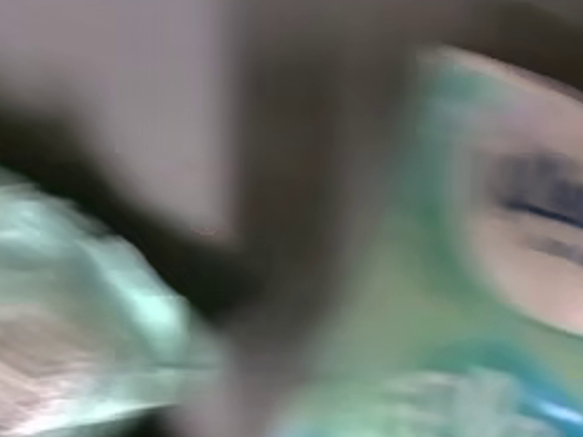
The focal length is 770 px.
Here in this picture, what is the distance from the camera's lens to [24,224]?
0.125 metres

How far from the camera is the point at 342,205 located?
13.0cm

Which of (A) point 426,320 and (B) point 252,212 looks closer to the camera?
(A) point 426,320

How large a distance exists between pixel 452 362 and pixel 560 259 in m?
0.020

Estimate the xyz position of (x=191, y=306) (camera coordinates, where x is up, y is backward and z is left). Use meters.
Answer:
(-0.016, -0.139, 0.017)

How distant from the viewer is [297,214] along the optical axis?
5.19 inches

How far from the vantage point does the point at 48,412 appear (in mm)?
118

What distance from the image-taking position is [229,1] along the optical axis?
0.425ft

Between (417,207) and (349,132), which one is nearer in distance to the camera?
(417,207)

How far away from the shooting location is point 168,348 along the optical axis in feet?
0.411

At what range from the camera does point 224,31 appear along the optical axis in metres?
0.130

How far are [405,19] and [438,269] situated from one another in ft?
0.149

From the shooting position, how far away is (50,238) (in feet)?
0.415

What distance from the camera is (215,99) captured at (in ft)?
0.435

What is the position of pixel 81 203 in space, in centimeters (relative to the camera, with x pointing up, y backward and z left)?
(0.2, -14.2, 3.6)

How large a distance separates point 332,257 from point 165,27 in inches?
1.84

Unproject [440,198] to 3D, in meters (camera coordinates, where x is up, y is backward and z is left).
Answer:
(0.003, -0.096, -0.019)

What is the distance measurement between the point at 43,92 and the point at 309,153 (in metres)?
0.047

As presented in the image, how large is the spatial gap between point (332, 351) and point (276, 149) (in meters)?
0.040

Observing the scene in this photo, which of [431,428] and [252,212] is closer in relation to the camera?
[431,428]

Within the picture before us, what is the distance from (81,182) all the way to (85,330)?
0.100 ft
